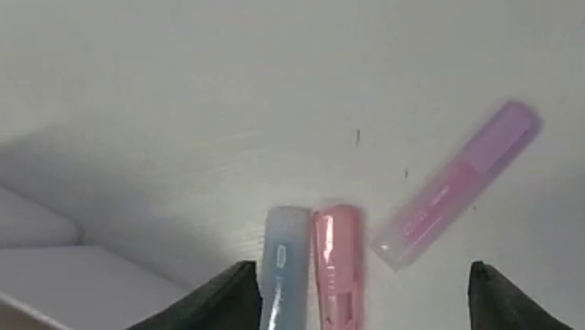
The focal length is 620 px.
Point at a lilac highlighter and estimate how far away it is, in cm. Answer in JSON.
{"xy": [455, 184], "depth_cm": 35.9}
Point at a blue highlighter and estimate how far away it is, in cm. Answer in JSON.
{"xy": [281, 306], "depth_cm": 35.1}
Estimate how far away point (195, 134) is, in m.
0.369
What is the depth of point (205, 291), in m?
0.119
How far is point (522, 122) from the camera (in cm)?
35.6
